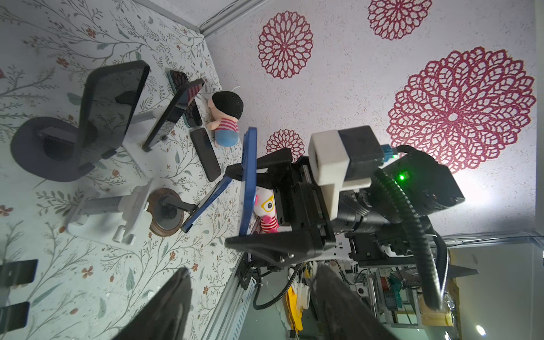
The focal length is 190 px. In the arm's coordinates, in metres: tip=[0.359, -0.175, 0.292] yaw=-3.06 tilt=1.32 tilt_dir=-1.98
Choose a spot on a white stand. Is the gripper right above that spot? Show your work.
White stand: pixel (97, 222)
Going straight down, the gripper lands at: (23, 289)
Offset right in the image ≈ 0.043 m
Offset up in the image ≈ 0.082 m
Image right, in the arm's axes = (cos(yaw), sin(yaw)) = (cos(-3.06), sin(-3.06)) = (-0.997, -0.082)
Image up, in the arm's axes = (-sin(yaw), cos(yaw)) = (0.082, -0.997)
Move = offset right · image right + offset up · image up = 0.043 · (-0.997, -0.082) + 0.082 · (0.082, -0.997) = (-0.036, -0.085) m
Goal = tip + move = (0.359, -0.175) + (-0.036, -0.085) = (0.323, -0.260) m
Distance to move = √((-0.036)² + (-0.085)²) = 0.092 m
Lined up (within 0.02 m)? 0.092 ≥ 0.02, so no
